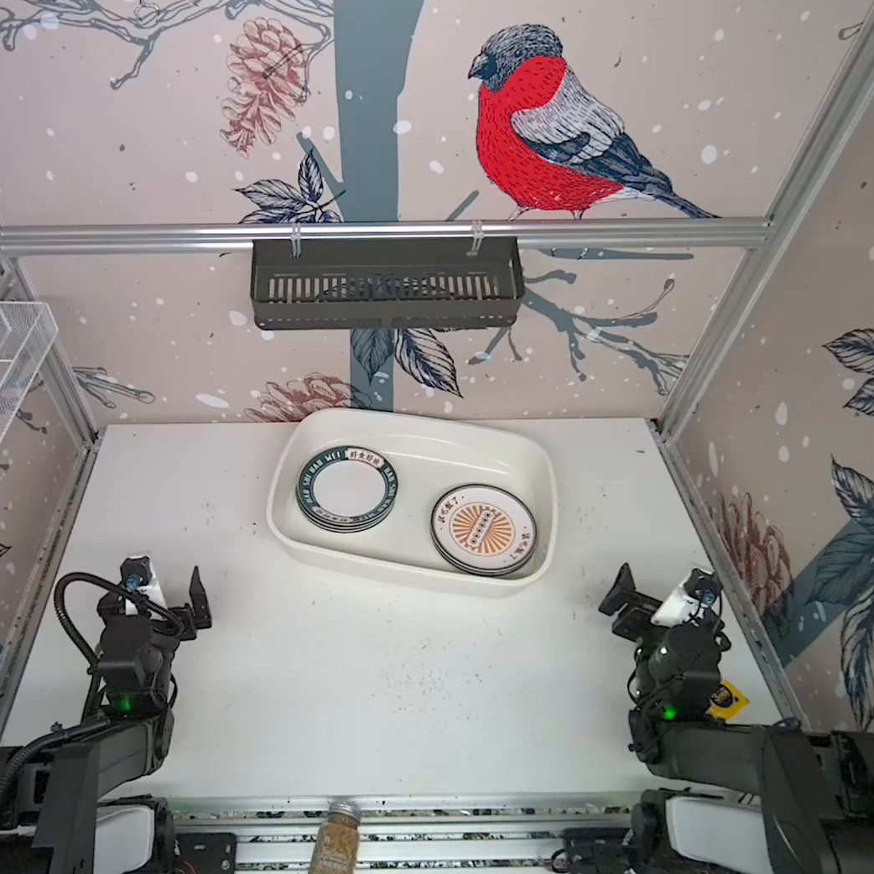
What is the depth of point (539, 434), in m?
1.22
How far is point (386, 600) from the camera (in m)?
0.99
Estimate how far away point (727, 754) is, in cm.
56.5
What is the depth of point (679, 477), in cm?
120.9
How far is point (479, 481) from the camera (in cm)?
113.3
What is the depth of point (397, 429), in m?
1.12
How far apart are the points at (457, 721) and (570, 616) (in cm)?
25.6
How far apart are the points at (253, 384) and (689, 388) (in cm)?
84.6
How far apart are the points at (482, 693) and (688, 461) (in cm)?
68.2
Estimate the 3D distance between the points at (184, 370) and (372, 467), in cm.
41.1
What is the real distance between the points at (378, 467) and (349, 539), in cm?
16.0
